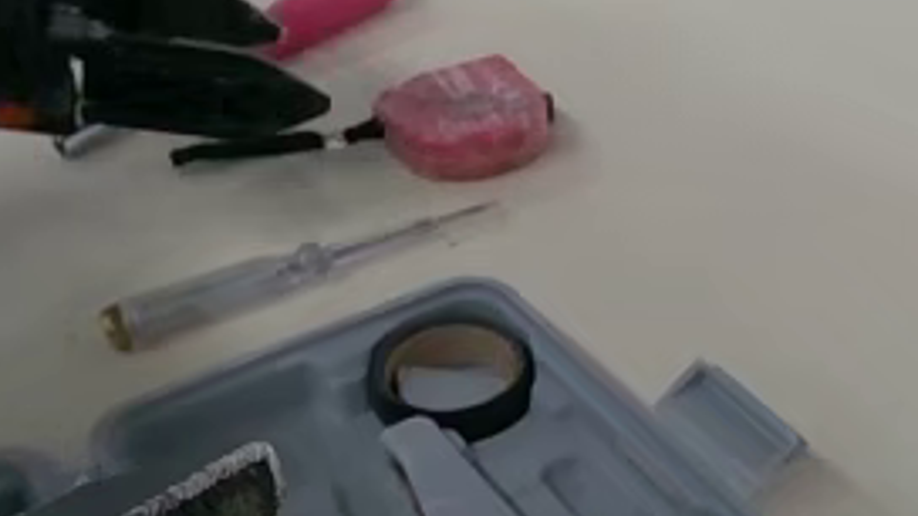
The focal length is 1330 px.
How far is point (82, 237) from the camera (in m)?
0.437
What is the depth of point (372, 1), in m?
0.553
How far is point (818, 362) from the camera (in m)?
0.369
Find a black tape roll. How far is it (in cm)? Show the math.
Position in the image: (440, 338)
Edge pixels: (369, 355), (531, 389)
Size in the image = √((531 - 369)² + (389 - 355)²) = 166 px
Physical size ≈ 4.5 cm
Distance = focal length × physical size / size in the image = 1330 × 4.5 / 166 = 36.1 cm
